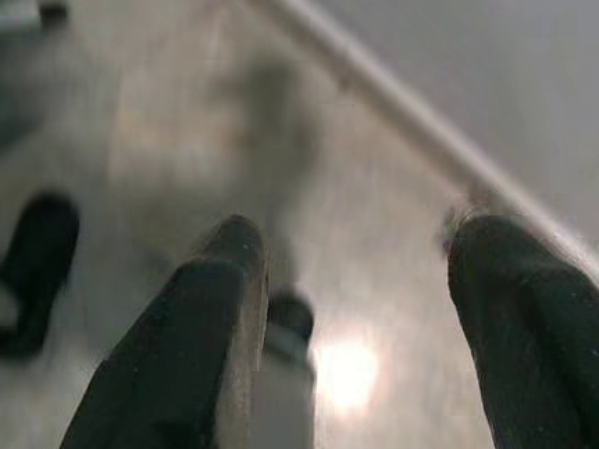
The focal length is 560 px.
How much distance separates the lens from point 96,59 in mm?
698

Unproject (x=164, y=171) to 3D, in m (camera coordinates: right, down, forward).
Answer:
(-0.163, -0.064, 0.685)

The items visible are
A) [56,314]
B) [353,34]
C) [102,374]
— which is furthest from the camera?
[56,314]

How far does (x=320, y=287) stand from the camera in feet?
2.208

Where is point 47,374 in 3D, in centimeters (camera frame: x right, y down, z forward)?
(-29.1, 17.4, 66.4)

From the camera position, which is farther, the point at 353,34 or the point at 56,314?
the point at 56,314

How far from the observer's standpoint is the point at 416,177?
0.681 metres

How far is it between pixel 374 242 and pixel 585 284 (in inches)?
23.94

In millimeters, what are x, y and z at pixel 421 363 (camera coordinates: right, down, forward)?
(143, 163, 666)

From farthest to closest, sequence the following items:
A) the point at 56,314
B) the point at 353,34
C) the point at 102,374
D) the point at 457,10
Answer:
the point at 56,314 → the point at 353,34 → the point at 457,10 → the point at 102,374

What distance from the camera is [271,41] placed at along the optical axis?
69.5 cm

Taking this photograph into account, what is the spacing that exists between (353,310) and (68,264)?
13.40 inches

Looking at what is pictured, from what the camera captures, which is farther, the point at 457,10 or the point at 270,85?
the point at 270,85

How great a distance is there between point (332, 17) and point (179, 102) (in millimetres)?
219

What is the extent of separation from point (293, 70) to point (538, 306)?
0.657 metres

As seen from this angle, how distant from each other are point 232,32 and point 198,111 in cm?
10.8

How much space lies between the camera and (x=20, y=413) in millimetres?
662

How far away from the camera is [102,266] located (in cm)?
67.5

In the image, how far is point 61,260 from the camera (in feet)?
2.195

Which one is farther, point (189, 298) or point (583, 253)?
point (583, 253)

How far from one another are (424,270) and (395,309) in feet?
0.190

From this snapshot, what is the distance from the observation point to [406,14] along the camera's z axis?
18.44 inches

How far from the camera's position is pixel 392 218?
0.678 m
